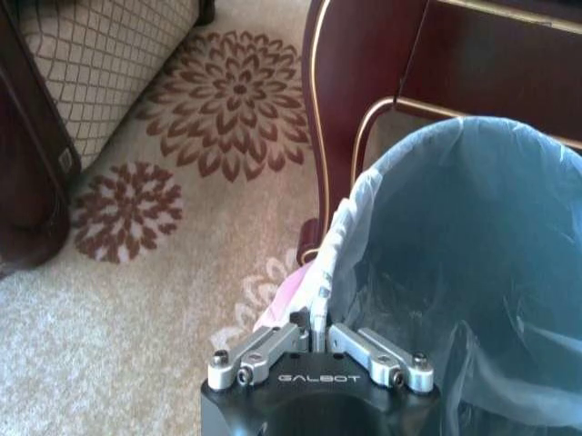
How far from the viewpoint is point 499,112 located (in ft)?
1.117

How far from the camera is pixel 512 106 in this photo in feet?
1.096

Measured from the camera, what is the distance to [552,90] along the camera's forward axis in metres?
0.314

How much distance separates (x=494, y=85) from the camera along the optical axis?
1.070 feet

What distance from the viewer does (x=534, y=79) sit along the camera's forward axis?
0.312 m

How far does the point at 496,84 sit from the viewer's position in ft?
1.064
